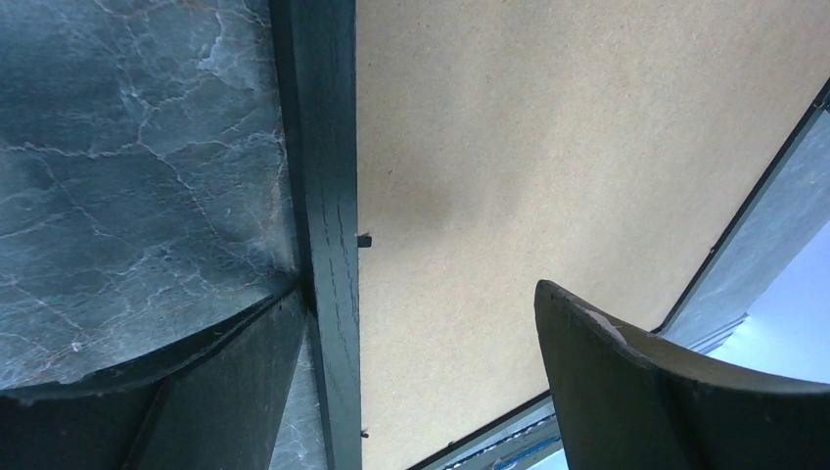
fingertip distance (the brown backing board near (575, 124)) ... 8.9 cm
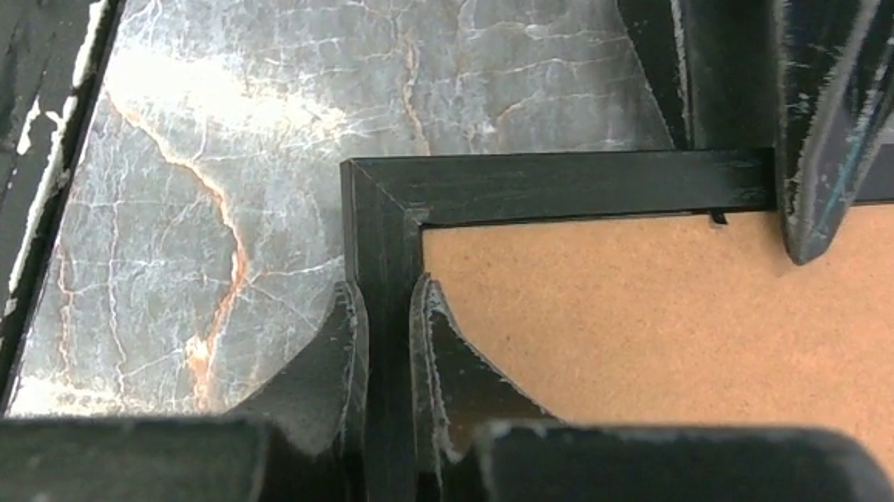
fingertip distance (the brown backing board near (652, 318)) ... 6.9 cm
